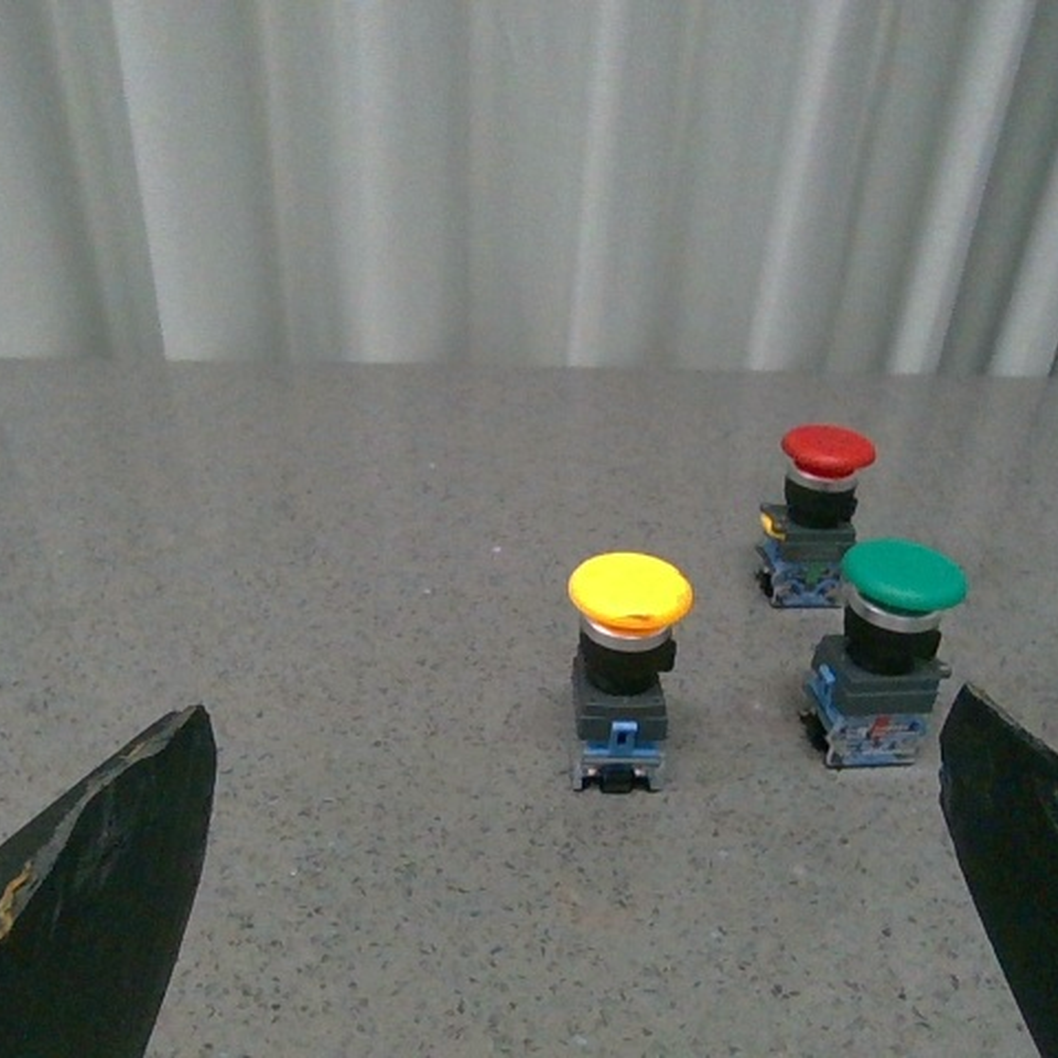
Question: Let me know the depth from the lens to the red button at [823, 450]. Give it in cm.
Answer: 36.3

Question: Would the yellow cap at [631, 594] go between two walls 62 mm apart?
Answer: Yep.

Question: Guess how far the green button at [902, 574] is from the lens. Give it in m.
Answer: 0.279

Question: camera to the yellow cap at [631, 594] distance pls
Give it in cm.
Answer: 27.2

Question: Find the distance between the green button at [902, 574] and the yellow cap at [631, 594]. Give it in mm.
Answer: 88

